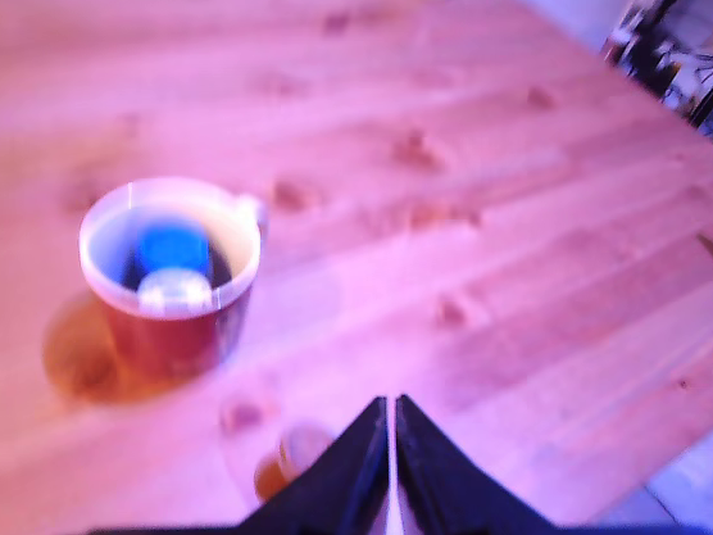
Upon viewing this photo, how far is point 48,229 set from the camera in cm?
38.5

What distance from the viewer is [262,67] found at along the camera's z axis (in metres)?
0.559

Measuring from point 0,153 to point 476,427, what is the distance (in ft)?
1.245

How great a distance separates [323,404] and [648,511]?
0.651 ft

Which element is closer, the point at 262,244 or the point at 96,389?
the point at 96,389

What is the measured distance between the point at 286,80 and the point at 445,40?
0.712 feet

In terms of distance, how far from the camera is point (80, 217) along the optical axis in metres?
0.397

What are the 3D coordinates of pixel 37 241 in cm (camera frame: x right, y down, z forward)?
(-20.3, -1.6, 37.6)

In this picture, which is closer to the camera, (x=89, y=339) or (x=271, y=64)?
(x=89, y=339)

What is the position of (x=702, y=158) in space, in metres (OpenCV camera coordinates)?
(0.357, -0.113, 0.599)

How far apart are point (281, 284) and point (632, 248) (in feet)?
0.978

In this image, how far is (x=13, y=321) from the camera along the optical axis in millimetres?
336

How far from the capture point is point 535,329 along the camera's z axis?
0.405 meters

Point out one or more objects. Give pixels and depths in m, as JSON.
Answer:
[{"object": "blue capsule", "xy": [167, 245], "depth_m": 0.308}]

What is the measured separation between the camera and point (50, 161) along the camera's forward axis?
426mm

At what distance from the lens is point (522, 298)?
0.422m

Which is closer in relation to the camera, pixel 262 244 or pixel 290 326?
pixel 290 326

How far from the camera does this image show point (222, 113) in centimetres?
50.0
